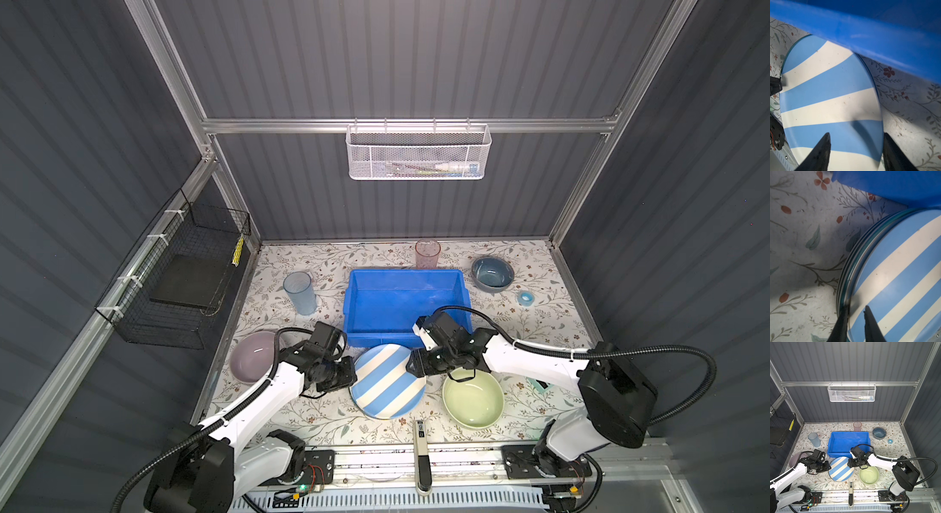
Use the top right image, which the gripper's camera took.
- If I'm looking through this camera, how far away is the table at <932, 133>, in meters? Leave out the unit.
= 0.113
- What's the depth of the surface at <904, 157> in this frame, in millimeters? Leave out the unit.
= 63
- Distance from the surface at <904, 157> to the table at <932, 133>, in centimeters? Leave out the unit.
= 7.7
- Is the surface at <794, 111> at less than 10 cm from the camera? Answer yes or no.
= No
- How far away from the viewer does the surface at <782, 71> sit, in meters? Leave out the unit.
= 0.172
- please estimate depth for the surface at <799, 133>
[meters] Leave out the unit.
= 0.168
